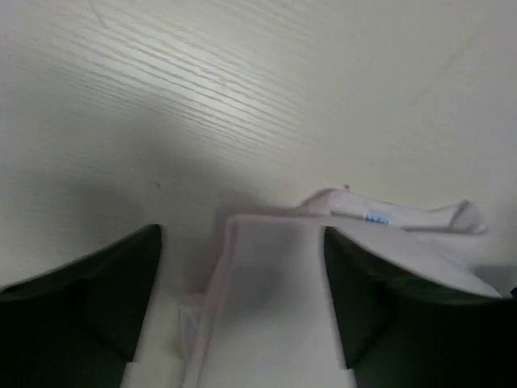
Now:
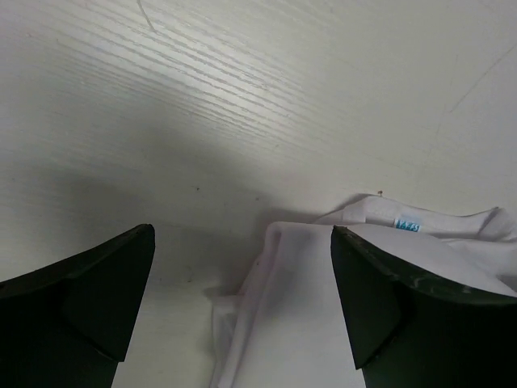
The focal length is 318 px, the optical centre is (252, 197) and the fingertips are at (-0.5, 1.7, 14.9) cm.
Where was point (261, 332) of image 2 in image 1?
[222, 329]
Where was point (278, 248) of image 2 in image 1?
[236, 242]
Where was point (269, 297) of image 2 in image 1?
[230, 295]
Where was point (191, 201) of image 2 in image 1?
[153, 198]
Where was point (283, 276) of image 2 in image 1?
[242, 270]
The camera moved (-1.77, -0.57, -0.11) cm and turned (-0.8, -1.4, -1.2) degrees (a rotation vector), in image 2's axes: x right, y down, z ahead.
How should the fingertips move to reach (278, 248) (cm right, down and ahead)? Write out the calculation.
Same point in image 1: (236, 242)
Lens distortion: small
Corrected for the turn = (236, 242) rotated by (0.8, 1.4, 1.2) degrees = (243, 237)
Parallax in x = 243 - 278 = -35 px
Pixels from centre = 243 - 252 = -9 px
Depth = (focal length · move right - pixels from centre · move ahead) / parallax = (318 · (-1.77) - (-9) · (-0.11)) / (-35) = (-562.86 - 0.99) / (-35) = -563.85 / (-35) = 16.1 cm
Right of the camera = (x - centre x) · depth / focal length = (278 - 252) · 16.1 / 318 = 1.3 cm
Down from the camera = (y - centre y) · depth / focal length = (248 - 197) · 16.1 / 318 = 2.6 cm
From the fingertips = (right, down, depth) - fingertips = (1.3, 2.6, 16.1) - (-0.5, 1.7, 14.9) = (1.8, 0.9, 1.2) cm
Between the fingers? maybe
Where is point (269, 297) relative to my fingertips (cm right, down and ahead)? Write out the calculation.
Same point in image 1: (230, 295)
Lens distortion: small
Corrected for the turn = (230, 295) rotated by (0.8, 1.4, 1.2) degrees = (236, 290)
Parallax in x = 236 - 269 = -33 px
Pixels from centre = 236 - 252 = -16 px
Depth = (focal length · move right - pixels from centre · move ahead) / parallax = (318 · (-1.77) - (-16) · (-0.11)) / (-33) = (-562.86 - 1.76) / (-33) = -564.62 / (-33) = 17.1 cm
Right of the camera = (x - centre x) · depth / focal length = (269 - 252) · 17.1 / 318 = 0.9 cm
Down from the camera = (y - centre y) · depth / focal length = (297 - 197) · 17.1 / 318 = 5.4 cm
From the fingertips = (right, down, depth) - fingertips = (0.9, 5.4, 17.1) - (-0.5, 1.7, 14.9) = (1.4, 3.7, 2.2) cm
Between the fingers? no
